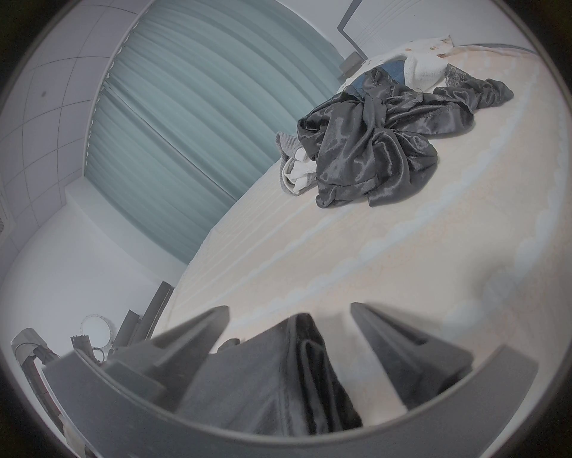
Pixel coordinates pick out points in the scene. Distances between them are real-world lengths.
Q: Give me the direct distance from the spot at pixel <407, 264> to the spot at pixel <428, 211>. Reply in plain English.
A: Straight-line distance, the spot at pixel <407, 264> to the spot at pixel <428, 211>: 5.0cm.
Q: Say which is more distant from the camera: the spot at pixel <416, 316> or the spot at pixel <428, 211>. Use a full sentence.
A: Of the spot at pixel <416, 316> and the spot at pixel <428, 211>, the camera is farther from the spot at pixel <428, 211>.
Q: The spot at pixel <397, 117> is it farther from camera than the spot at pixel <402, 284>?
A: Yes
Q: Where along the depth axis is the spot at pixel <378, 203>, counting from the camera? Use a full sentence.
A: Relative to the camera, the spot at pixel <378, 203> sits at a depth of 14.5cm.
Q: At what distance from the camera does the spot at pixel <393, 309> appear? Use a full sentence.
A: The spot at pixel <393, 309> appears at a camera distance of 8.7cm.
Q: How far is the spot at pixel <407, 264> from where the picture was taken? Use a full sentence.
A: From where the picture was taken, the spot at pixel <407, 264> is about 9.5cm away.
Q: How far is the spot at pixel <416, 316> located from the spot at pixel <402, 284>? Use a full sentence.
A: The straight-line distance between the spot at pixel <416, 316> and the spot at pixel <402, 284> is 2.5cm.
